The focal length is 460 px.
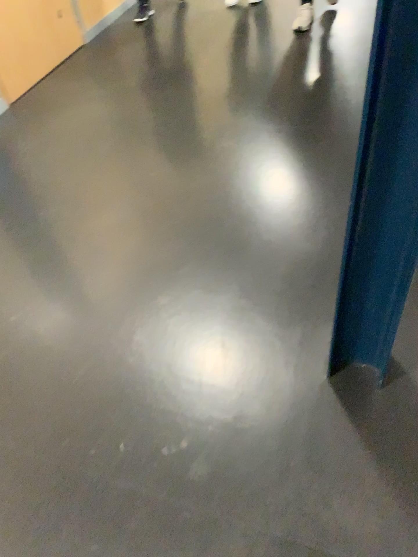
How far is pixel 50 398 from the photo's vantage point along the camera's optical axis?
147cm

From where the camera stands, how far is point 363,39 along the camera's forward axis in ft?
10.3

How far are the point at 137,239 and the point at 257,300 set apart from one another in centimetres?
61

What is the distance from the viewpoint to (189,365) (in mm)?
1502

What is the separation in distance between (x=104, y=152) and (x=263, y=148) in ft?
2.79

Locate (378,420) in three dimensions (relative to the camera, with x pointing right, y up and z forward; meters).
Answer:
(0.48, -0.41, 1.30)

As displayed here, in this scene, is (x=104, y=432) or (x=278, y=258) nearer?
(x=104, y=432)

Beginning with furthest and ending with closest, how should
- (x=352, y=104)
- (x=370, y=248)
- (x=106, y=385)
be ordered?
(x=352, y=104), (x=106, y=385), (x=370, y=248)

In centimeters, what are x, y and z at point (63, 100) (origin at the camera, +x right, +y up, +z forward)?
(-94, 112, 301)

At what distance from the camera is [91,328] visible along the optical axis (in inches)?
65.0

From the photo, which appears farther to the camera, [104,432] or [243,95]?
[243,95]

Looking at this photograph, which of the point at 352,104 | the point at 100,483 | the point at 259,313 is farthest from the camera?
the point at 352,104

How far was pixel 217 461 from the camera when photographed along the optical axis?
1.28 metres

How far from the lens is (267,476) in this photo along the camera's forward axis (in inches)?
48.6

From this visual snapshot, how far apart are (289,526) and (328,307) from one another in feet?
2.38

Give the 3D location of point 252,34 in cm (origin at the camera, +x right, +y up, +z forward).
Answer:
(33, 175, 340)

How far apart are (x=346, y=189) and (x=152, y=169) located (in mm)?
943

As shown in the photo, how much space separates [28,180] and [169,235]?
93 cm

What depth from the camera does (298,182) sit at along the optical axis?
2.12m

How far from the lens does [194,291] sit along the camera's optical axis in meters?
1.72

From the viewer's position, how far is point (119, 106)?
285 cm

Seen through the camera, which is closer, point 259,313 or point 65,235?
point 259,313

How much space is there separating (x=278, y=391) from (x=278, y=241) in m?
0.67
